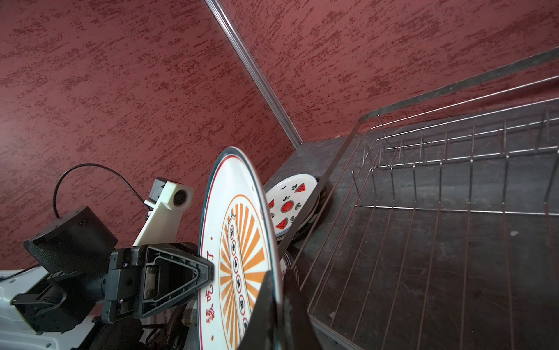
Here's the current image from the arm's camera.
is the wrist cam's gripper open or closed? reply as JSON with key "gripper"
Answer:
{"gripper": "closed"}
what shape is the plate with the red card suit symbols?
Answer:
Round
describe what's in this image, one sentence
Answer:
A robot arm is next to an upright plate with an orange sunburst design, with a card-suit plate behind it, an empty-looking wire rack on the right and a mottled red surface in the background.
From where this photo was taken, how far away is the sunburst plate at (239, 242)? Answer in a sentence.
Answer:
The camera is 15.2 cm from the sunburst plate at (239, 242).
What is the true 3D distance from pixel (107, 331) to pixel (57, 157)? Answer in a sentence.
Answer:
It's about 46.7 cm.
